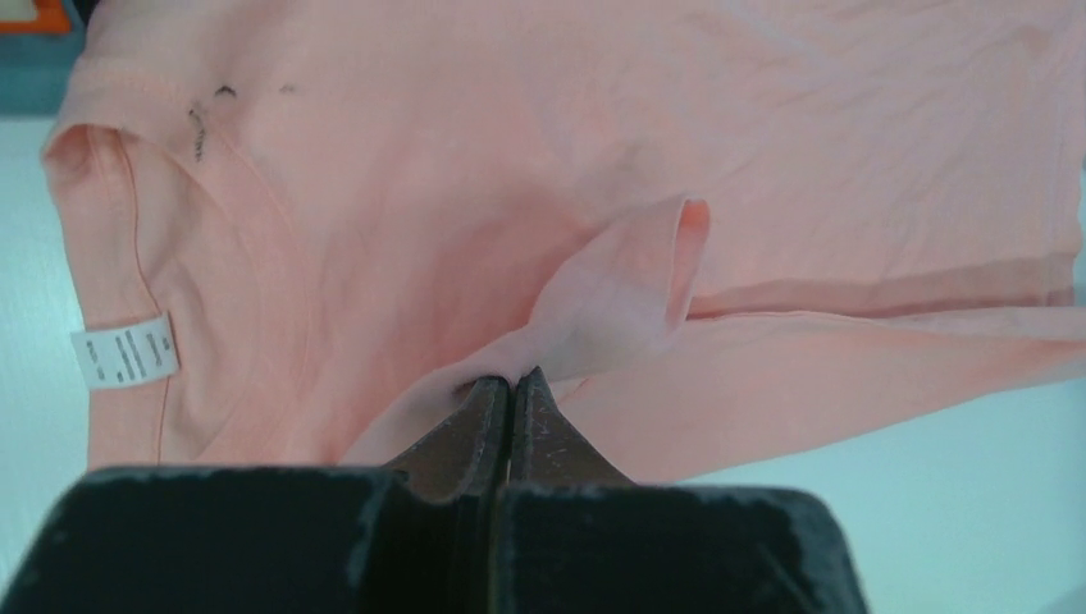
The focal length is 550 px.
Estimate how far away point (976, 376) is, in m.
0.404
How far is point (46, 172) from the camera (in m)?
0.218
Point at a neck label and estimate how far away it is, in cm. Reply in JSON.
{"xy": [123, 349], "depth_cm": 22.6}
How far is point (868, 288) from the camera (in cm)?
36.7
